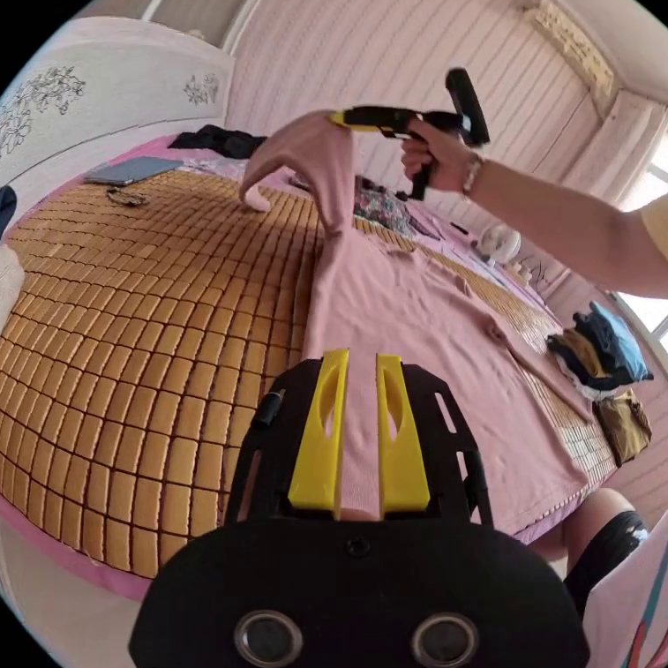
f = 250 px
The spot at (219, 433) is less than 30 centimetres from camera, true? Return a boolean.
true
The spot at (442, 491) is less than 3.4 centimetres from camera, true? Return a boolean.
false
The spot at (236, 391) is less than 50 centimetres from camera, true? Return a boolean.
true
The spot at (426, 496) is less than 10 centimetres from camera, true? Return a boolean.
true
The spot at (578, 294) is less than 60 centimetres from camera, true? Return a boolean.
false
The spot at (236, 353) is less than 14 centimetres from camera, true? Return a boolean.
false
